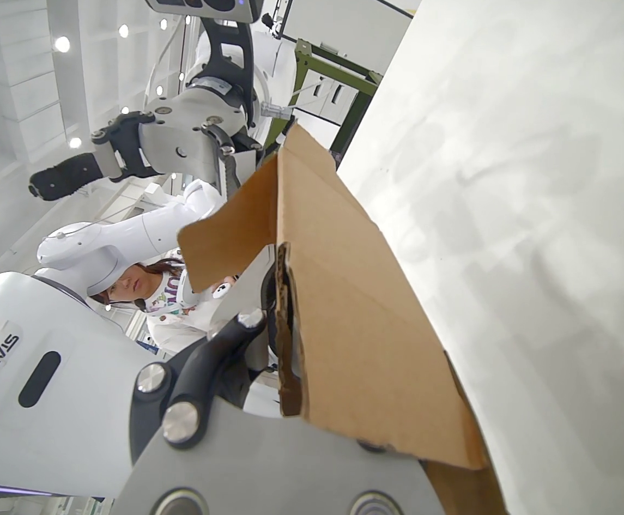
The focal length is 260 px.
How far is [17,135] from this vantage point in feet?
10.073

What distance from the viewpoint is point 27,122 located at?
3.106 metres

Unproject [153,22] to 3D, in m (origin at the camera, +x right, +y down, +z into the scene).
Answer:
(-3.078, -4.602, 4.279)

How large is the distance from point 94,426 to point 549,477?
1.539ft

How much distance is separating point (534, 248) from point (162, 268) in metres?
1.032

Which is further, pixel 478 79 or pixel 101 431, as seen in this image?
pixel 101 431

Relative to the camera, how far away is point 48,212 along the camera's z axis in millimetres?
3813

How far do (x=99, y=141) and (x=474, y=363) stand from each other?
312 millimetres

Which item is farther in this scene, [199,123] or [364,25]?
[364,25]

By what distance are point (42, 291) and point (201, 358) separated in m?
0.454

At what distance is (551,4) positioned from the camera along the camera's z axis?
18.5cm

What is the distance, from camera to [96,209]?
446.5 cm

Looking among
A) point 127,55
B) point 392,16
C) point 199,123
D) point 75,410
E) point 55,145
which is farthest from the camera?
point 127,55

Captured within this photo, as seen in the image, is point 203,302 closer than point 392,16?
Yes

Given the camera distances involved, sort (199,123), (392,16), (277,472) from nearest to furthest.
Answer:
1. (277,472)
2. (199,123)
3. (392,16)

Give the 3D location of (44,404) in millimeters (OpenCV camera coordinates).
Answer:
(-325, 183, 281)

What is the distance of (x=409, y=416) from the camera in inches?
2.78

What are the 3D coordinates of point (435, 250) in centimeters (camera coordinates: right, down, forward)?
(12.8, -0.9, 27.8)

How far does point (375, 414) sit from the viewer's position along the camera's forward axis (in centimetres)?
6.6

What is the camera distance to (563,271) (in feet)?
0.537

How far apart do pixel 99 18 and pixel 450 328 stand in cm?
600.2

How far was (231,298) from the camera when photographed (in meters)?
0.092

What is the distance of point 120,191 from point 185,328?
18.258 ft
